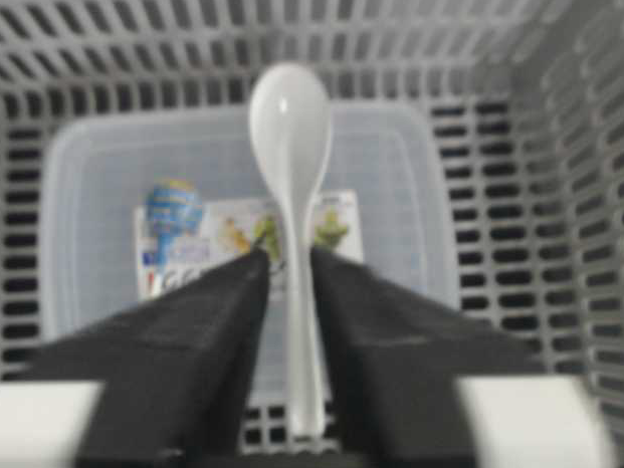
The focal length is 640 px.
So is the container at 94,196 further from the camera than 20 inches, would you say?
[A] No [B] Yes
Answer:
[A] No
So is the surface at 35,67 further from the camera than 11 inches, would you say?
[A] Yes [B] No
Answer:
[A] Yes
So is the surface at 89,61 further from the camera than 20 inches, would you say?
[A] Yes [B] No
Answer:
[B] No
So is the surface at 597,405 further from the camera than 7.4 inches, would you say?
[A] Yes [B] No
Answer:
[A] Yes
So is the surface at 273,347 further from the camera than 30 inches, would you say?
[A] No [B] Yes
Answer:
[A] No
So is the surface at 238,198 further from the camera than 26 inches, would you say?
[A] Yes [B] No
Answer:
[B] No
